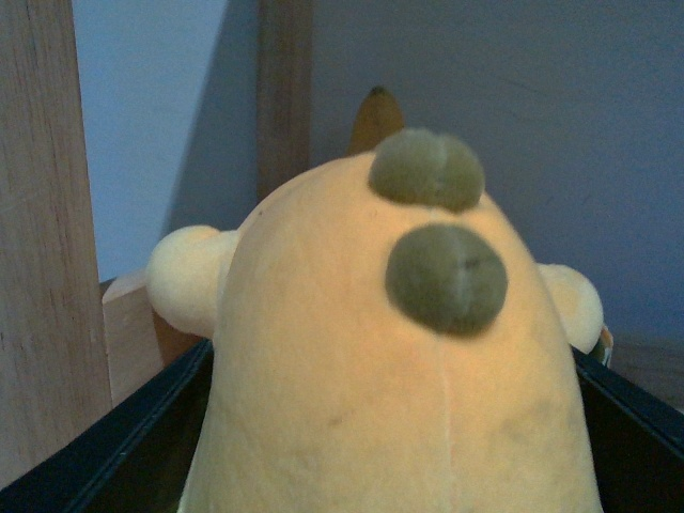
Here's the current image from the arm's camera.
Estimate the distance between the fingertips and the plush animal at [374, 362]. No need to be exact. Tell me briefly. 4 centimetres.
